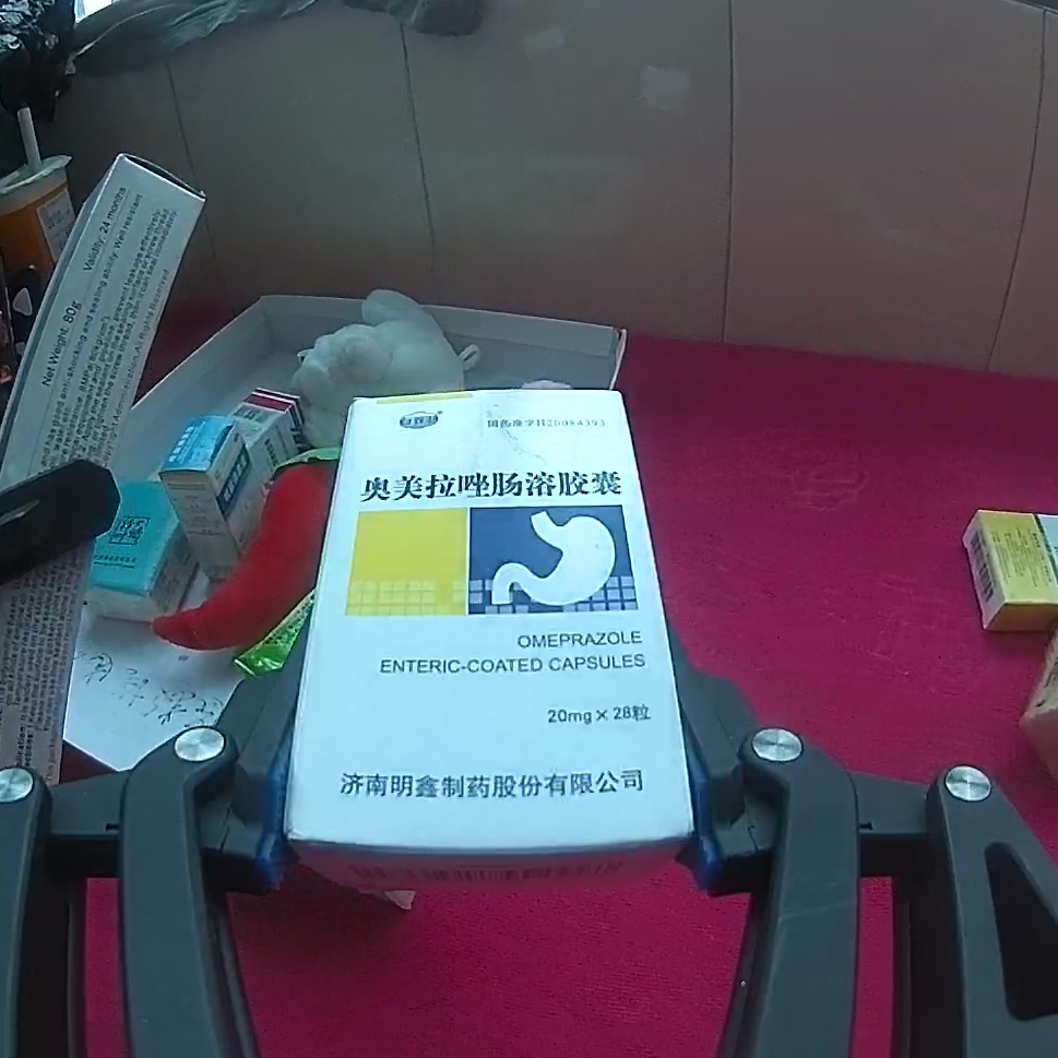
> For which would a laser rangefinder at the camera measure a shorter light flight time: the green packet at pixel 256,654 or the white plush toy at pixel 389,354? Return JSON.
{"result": "the green packet"}
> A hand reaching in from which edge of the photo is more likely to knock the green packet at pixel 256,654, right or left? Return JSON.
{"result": "left"}
